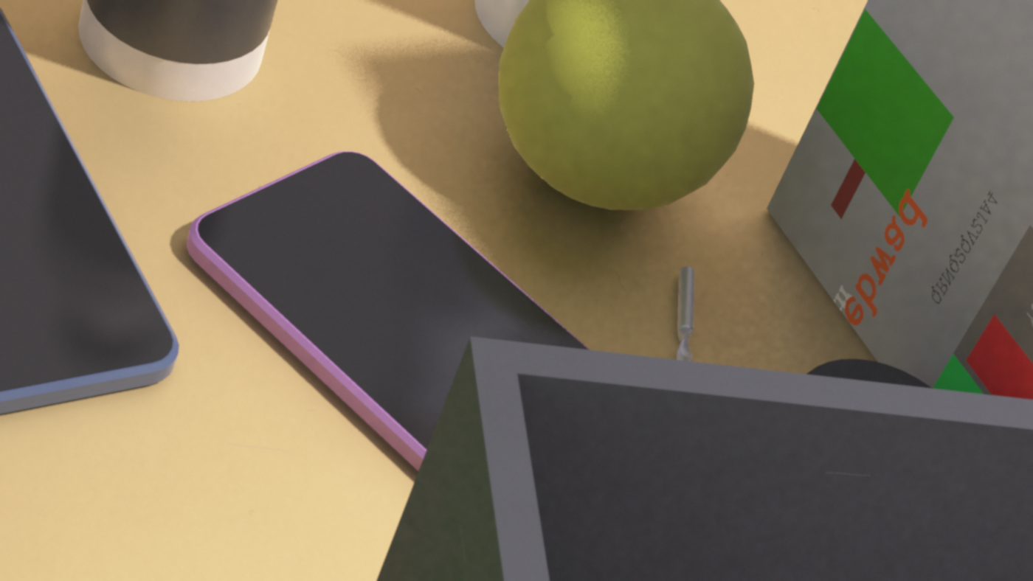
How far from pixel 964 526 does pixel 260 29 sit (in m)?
0.277

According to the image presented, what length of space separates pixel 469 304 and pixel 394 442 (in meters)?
0.057

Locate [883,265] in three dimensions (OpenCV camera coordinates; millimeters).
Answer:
(111, -7, 691)

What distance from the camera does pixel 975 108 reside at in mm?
646

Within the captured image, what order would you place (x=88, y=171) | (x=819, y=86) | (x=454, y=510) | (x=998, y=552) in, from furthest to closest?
1. (x=819, y=86)
2. (x=88, y=171)
3. (x=998, y=552)
4. (x=454, y=510)

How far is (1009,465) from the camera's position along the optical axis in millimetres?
522

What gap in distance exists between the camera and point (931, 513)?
1.744ft

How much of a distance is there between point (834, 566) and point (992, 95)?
165mm

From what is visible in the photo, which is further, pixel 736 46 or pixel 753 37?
pixel 753 37

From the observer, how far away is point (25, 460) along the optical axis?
58.1cm

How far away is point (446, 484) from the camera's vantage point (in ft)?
1.602

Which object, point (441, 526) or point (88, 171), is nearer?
point (441, 526)

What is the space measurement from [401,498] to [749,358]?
0.433 feet

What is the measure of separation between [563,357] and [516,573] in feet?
0.205

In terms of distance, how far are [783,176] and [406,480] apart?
0.184m

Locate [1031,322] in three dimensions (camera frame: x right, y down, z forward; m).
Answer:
(0.144, 0.009, 0.638)

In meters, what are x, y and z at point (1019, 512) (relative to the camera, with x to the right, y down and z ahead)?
(0.118, 0.052, 0.535)

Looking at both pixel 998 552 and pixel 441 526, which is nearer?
pixel 441 526

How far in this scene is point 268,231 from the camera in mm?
653

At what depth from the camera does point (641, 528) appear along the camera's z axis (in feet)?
1.715

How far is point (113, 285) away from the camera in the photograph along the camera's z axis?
2.039 ft

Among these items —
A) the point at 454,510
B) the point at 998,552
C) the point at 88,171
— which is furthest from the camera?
the point at 88,171

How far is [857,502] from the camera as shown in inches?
20.68
